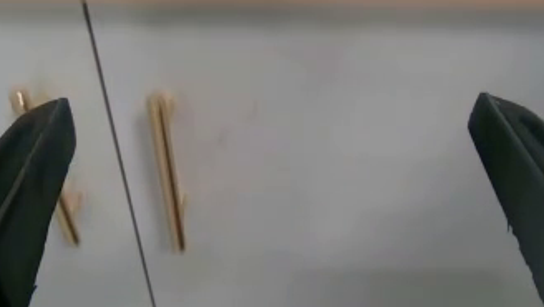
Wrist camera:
Tell me: point (267,85) or point (224,249), which is nearer the camera?
A: point (267,85)
B: point (224,249)
A
Tell me: point (55,279) or point (191,198), which is nearer the camera?
A: point (191,198)
B: point (55,279)
A
Tell me: point (309,4) or point (304,253), which is nearer the camera?
A: point (309,4)
B: point (304,253)
A
Please verify whether the lens is less than 60 centimeters from point (377,271).
A: Yes
B: No
A
distance from point (377,271) to point (191,198)?
A: 17.9 centimeters
B: 9.0 centimeters
C: 69.9 centimeters
D: 35.3 centimeters
A
